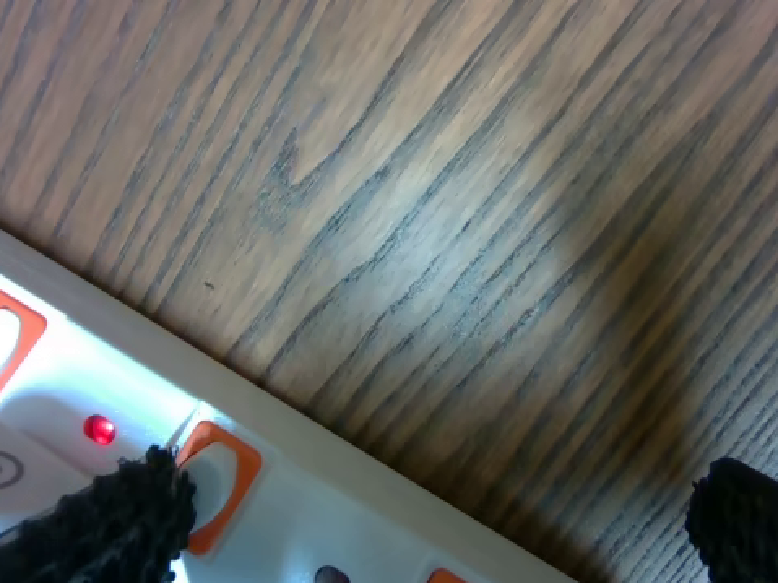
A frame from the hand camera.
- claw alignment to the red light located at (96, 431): 7.0 cm to the left / 0.3 cm up
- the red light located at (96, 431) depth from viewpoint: 10.3 cm
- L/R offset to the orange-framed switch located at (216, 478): 4.5 cm to the left
